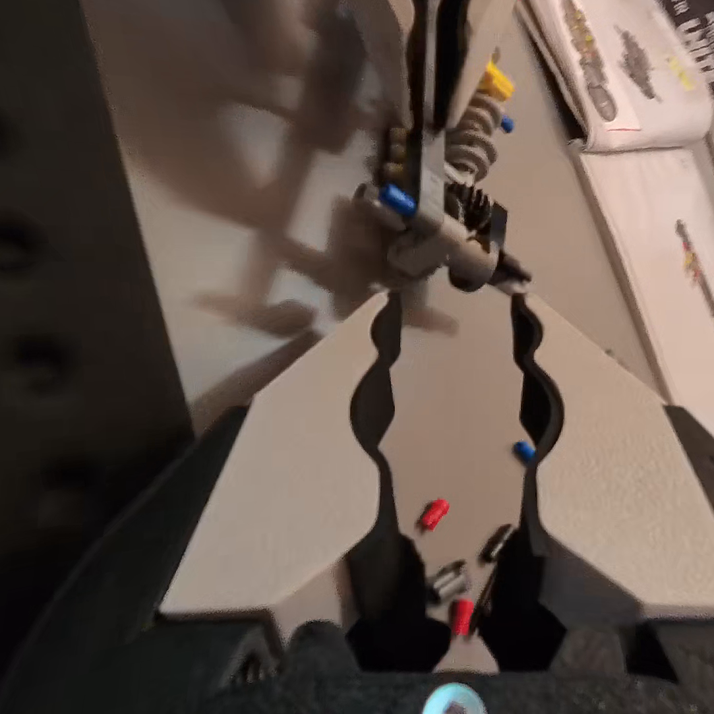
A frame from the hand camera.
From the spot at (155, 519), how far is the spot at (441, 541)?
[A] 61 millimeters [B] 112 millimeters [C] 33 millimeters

B

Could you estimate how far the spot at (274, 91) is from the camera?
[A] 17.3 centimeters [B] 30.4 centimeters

A

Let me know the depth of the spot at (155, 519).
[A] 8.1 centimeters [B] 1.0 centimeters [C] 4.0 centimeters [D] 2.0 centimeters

A

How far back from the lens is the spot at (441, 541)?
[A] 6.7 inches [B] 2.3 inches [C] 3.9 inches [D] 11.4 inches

A

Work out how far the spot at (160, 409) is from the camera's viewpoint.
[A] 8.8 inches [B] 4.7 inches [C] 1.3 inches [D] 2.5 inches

B

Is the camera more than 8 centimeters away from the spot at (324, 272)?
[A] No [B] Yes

B

